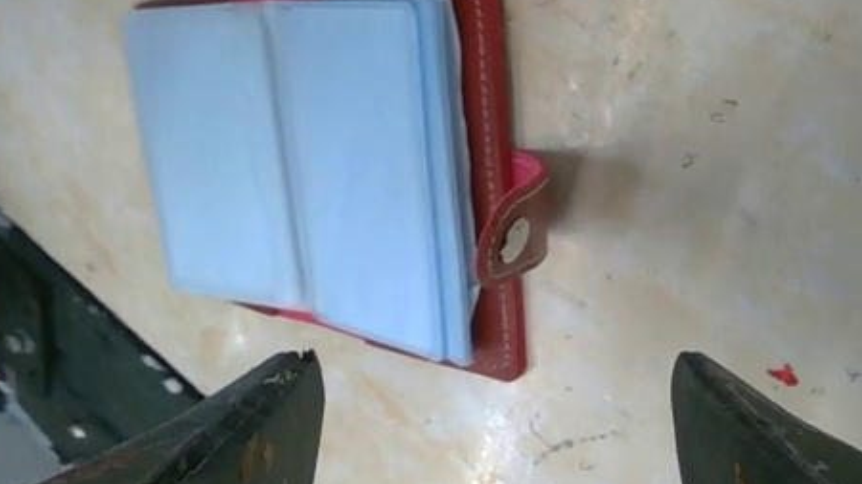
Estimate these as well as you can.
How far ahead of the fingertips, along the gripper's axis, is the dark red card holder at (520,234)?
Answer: The dark red card holder at (520,234) is 3.4 cm ahead.
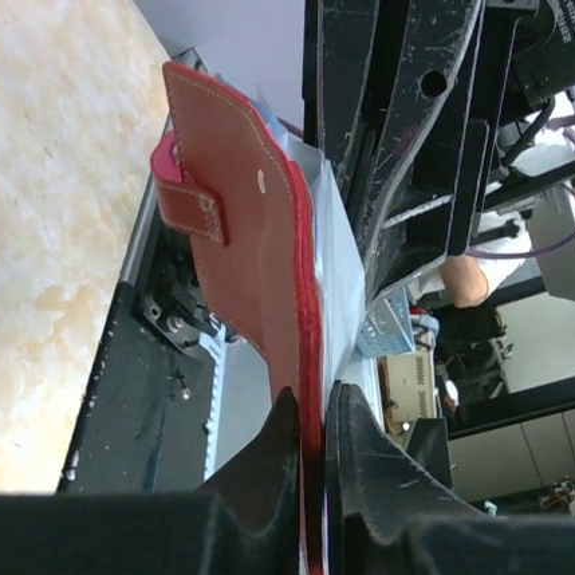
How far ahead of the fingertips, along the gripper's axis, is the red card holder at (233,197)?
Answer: The red card holder at (233,197) is 3.1 cm ahead.
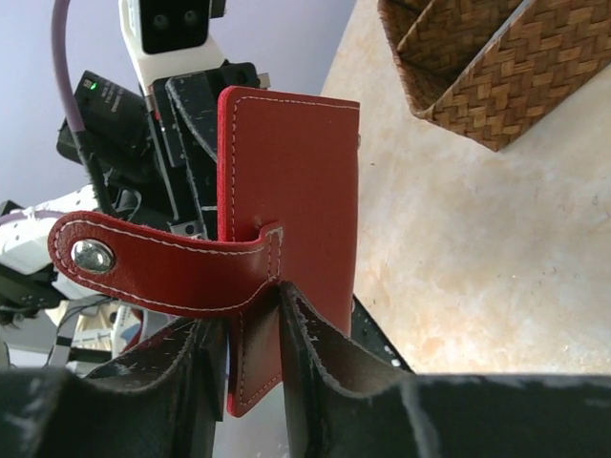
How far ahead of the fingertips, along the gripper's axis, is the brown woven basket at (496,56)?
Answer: The brown woven basket at (496,56) is 16.2 cm ahead.
